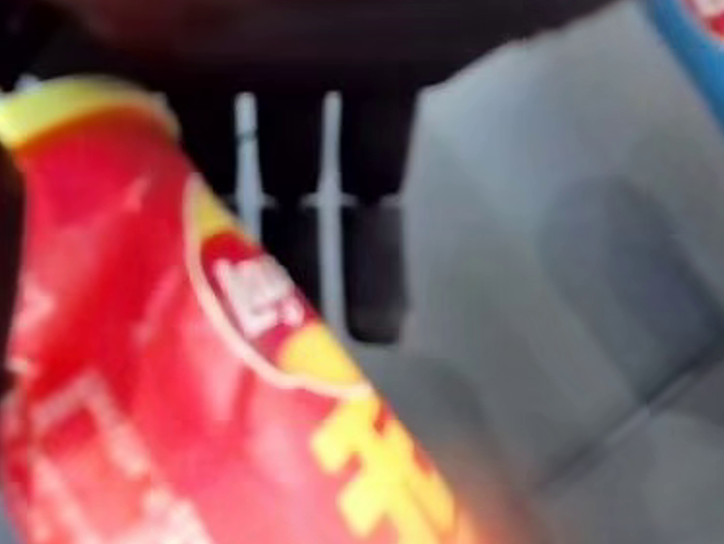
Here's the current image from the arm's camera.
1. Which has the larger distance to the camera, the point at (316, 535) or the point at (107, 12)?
the point at (316, 535)
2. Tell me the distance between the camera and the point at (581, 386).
30.2 cm
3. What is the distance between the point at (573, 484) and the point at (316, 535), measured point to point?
24.7 cm
